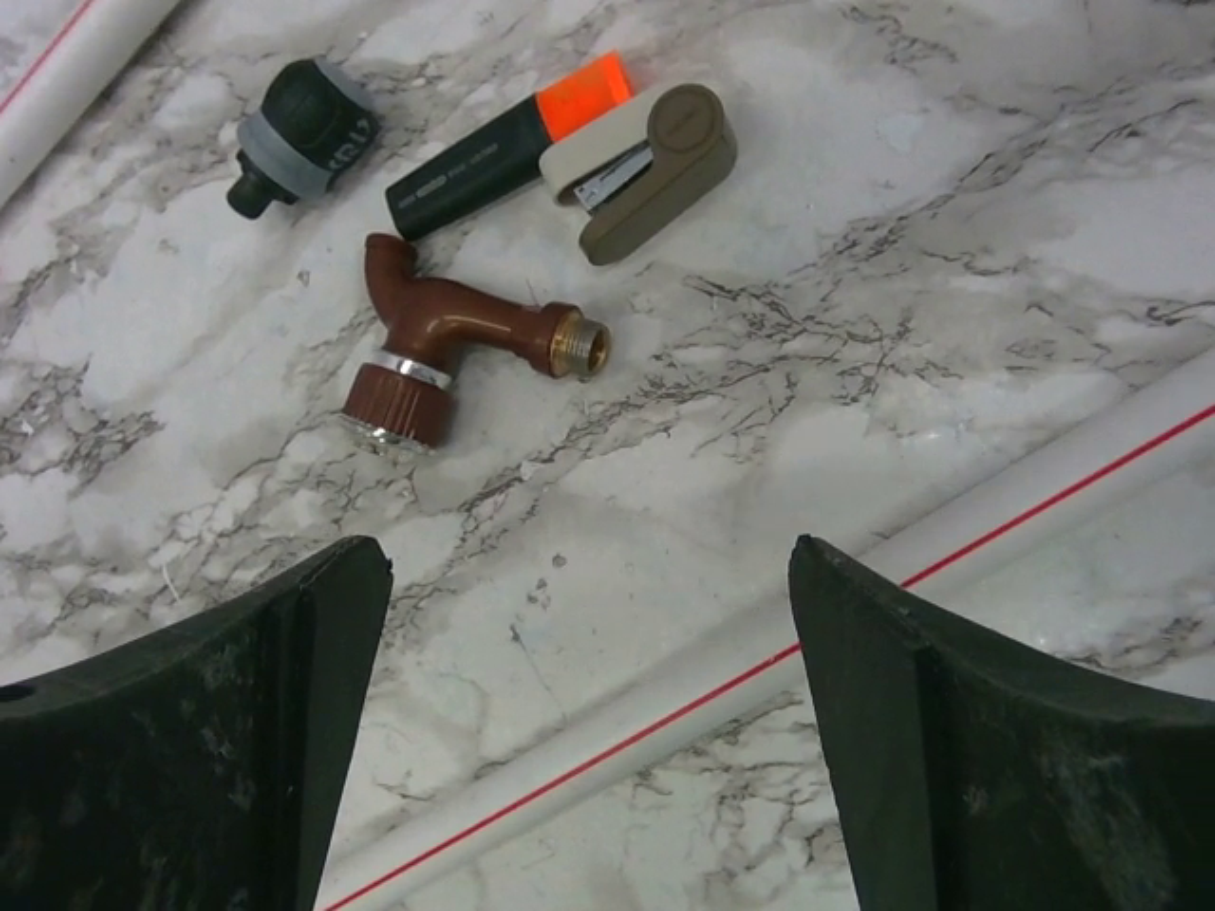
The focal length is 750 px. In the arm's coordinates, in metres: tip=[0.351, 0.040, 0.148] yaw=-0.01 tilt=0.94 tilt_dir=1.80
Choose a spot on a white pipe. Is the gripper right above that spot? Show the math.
White pipe: at (1145, 437)
Going straight down, the gripper lands at: (711, 524)
Offset right in the picture ≈ 0.131 m
Offset up in the picture ≈ 0.025 m
Picture right, in the arm's axes = (cos(yaw), sin(yaw)) = (cos(-0.01), sin(-0.01)) = (1.000, -0.010)
Picture up, in the arm's axes = (-sin(yaw), cos(yaw)) = (0.010, 1.000)
Move = offset right × picture right + offset up × picture up = 0.131 × (1.000, -0.010) + 0.025 × (0.010, 1.000) = (0.131, 0.024) m
Target = tip + move = (0.351, 0.040) + (0.131, 0.024) = (0.482, 0.064) m
Distance to move = √(0.131² + 0.024²) = 0.133 m
Lined up (within 0.02 m)? 0.133 ≥ 0.02, so no
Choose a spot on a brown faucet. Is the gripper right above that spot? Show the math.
Brown faucet: at (399, 399)
Going straight down, the gripper lands at: (711, 524)
Offset right in the picture ≈ -0.104 m
Offset up in the picture ≈ 0.047 m
Picture right, in the arm's axes = (cos(yaw), sin(yaw)) = (cos(-0.01), sin(-0.01)) = (1.000, -0.010)
Picture up, in the arm's axes = (-sin(yaw), cos(yaw)) = (0.010, 1.000)
Move = offset right × picture right + offset up × picture up = -0.104 × (1.000, -0.010) + 0.047 × (0.010, 1.000) = (-0.104, 0.048) m
Target = tip + move = (0.351, 0.040) + (-0.104, 0.048) = (0.247, 0.088) m
Distance to move = √((-0.104)² + 0.048²) = 0.115 m
Lined up (within 0.02 m)? 0.115 ≥ 0.02, so no
